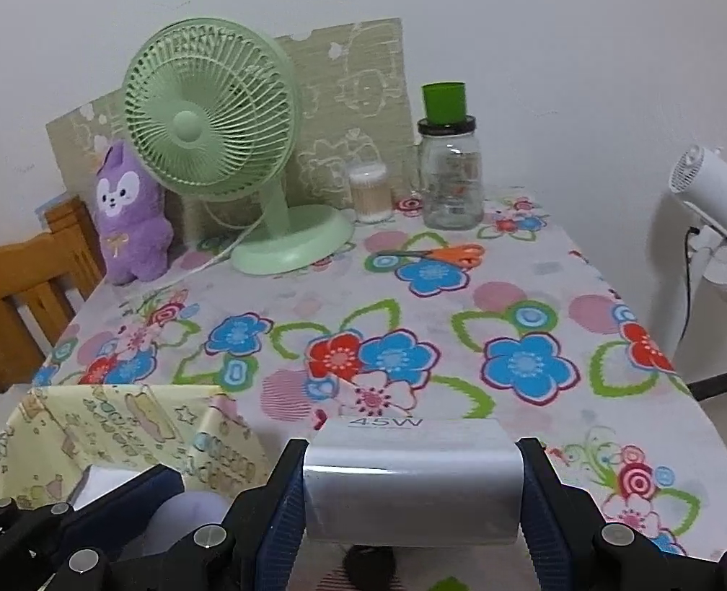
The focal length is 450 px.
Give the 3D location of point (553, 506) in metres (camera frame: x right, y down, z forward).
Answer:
(0.039, 0.044, 0.079)

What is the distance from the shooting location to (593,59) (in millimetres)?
552

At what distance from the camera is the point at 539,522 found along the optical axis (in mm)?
81

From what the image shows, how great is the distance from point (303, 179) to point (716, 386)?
1254 mm

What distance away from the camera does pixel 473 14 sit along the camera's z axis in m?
0.530

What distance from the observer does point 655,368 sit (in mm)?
305

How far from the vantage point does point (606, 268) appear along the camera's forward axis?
2.475ft

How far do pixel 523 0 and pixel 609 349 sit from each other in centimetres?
51.1

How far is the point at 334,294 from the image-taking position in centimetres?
48.2

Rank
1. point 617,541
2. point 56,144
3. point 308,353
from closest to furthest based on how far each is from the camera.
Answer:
point 617,541 → point 308,353 → point 56,144

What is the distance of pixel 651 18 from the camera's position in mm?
498

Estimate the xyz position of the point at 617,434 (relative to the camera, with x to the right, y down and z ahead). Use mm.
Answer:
(177, 95, 264)

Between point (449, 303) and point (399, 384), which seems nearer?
point (399, 384)

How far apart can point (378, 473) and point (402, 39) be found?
2.004 ft

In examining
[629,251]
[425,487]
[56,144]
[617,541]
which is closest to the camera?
[617,541]

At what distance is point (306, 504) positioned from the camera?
0.344 feet

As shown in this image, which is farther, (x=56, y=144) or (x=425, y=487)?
(x=56, y=144)

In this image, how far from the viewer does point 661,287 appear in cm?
77.9

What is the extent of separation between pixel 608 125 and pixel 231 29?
58.0cm

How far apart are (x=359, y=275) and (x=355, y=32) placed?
0.352m

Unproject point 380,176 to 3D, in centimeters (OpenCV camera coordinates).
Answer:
(2.1, -16.2, 59.1)

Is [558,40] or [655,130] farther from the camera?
[655,130]

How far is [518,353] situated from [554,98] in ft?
1.505
